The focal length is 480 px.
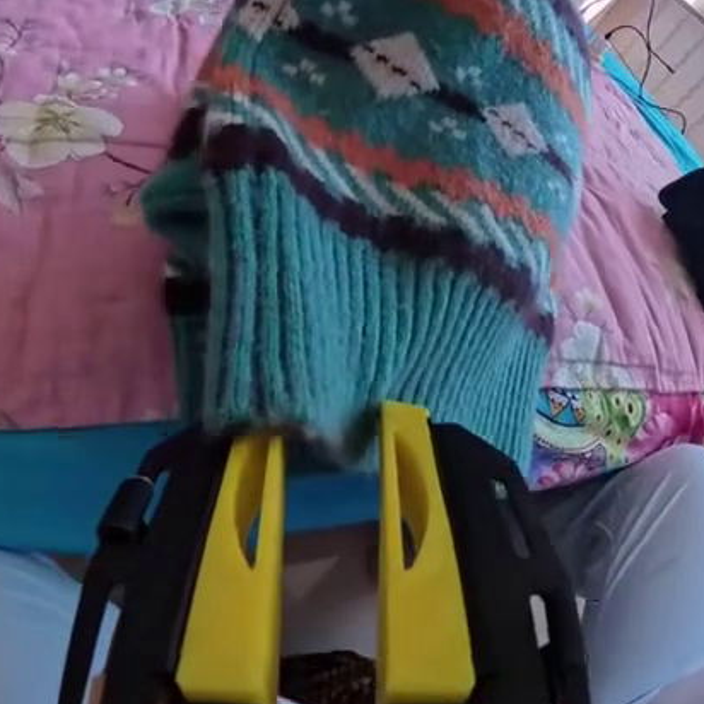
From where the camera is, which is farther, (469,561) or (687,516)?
(687,516)

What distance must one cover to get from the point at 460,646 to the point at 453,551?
1.9cm

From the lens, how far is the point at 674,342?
1.929ft

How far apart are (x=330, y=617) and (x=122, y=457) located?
30.08 inches

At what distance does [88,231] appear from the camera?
0.319m

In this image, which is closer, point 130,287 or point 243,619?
point 243,619

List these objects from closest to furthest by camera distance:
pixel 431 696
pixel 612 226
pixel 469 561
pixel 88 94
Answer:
pixel 431 696 < pixel 469 561 < pixel 88 94 < pixel 612 226

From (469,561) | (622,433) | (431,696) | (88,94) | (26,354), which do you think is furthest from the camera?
(622,433)

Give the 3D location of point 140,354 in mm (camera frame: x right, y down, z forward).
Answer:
(-140, 0, 303)

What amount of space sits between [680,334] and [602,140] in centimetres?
47.0

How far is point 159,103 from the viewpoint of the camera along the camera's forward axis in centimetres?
40.8

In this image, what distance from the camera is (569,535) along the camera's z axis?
618 millimetres

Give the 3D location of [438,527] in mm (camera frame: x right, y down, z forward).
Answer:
(16, 32, 84)

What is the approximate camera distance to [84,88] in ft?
1.250

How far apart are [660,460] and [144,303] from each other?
25.27 inches

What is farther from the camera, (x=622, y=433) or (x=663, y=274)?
(x=663, y=274)

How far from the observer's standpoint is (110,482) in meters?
0.287

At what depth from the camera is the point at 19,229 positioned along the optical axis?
298mm

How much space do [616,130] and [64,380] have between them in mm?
1158

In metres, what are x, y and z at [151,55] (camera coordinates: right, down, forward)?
(-0.214, -0.328, 0.447)

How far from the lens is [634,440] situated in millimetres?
535

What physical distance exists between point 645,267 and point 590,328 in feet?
0.755

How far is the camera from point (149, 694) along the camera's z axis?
5.2 centimetres
